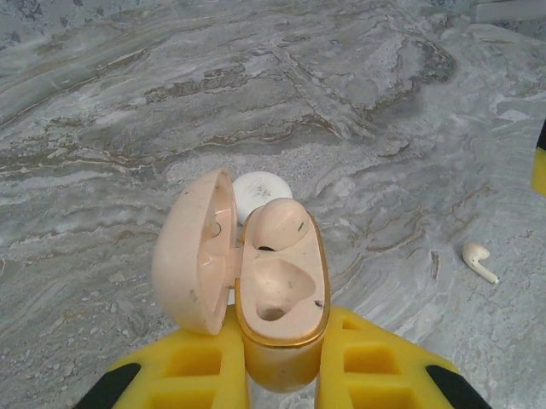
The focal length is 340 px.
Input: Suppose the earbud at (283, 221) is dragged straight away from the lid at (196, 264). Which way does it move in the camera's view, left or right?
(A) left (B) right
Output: B
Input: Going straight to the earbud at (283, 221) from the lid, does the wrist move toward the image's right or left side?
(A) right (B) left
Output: A
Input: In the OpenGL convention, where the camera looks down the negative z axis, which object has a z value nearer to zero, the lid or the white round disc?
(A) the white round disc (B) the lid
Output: B
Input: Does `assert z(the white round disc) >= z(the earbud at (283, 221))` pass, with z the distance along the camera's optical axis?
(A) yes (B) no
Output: A
